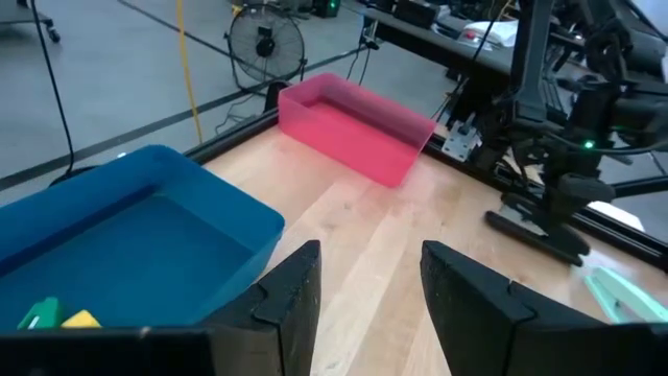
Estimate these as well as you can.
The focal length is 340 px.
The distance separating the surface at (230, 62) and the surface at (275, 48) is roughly 615 mm.
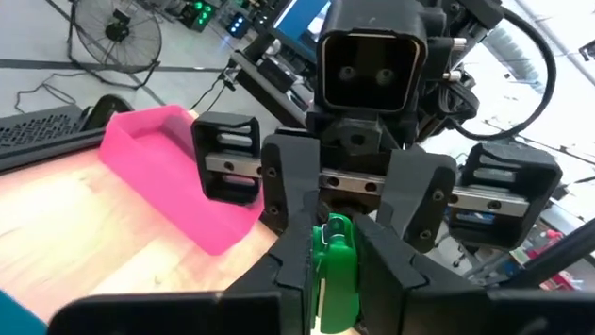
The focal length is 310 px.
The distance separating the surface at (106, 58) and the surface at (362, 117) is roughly 2539 mm.
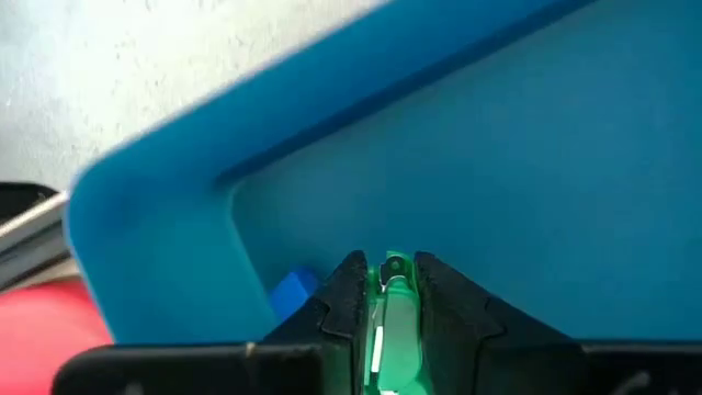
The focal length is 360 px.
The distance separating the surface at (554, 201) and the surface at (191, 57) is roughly 164 mm.
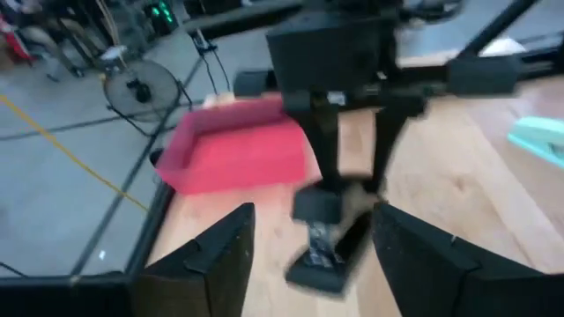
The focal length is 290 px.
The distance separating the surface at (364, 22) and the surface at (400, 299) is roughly 108 mm.
